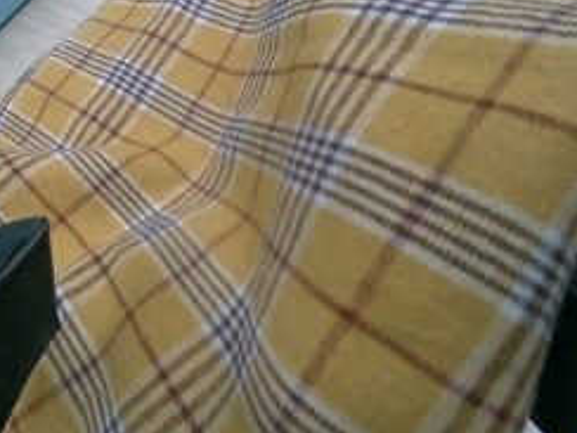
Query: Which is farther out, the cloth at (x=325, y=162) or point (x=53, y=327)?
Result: Point (x=53, y=327).
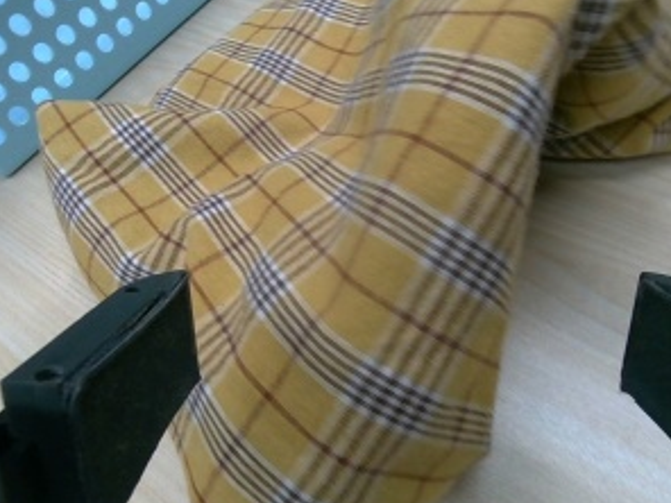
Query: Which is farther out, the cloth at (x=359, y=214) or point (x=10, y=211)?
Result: Point (x=10, y=211).
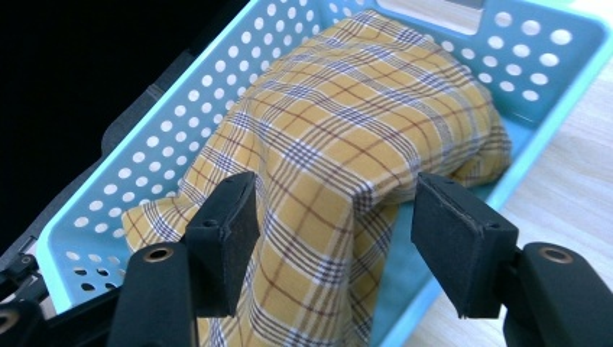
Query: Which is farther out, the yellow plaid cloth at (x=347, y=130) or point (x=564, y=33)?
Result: Point (x=564, y=33).
